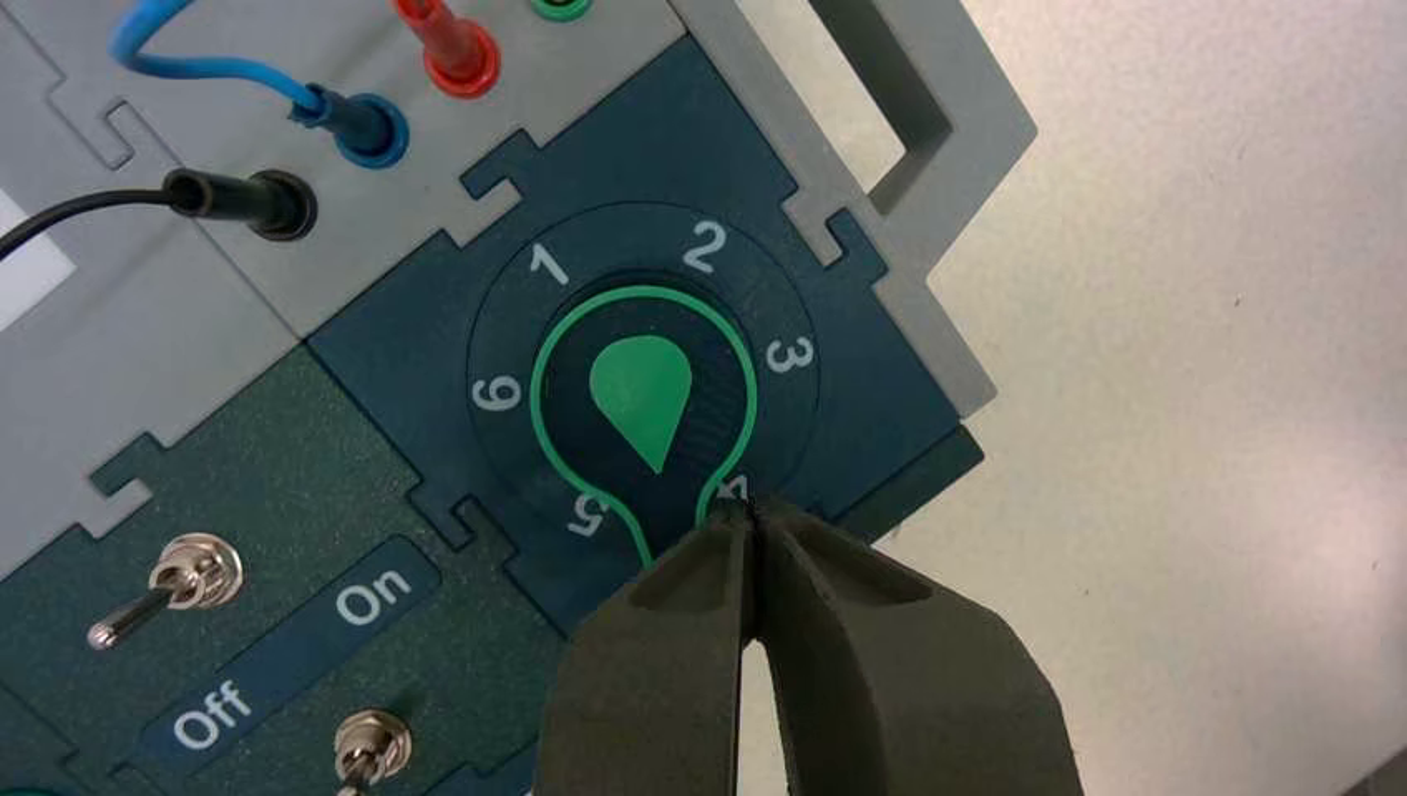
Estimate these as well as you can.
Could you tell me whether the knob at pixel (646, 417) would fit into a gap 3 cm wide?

No

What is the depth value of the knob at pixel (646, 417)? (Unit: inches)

5.1 in

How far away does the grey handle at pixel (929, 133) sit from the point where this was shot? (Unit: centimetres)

15.6 cm

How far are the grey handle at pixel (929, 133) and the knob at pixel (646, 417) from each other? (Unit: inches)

3.5 in

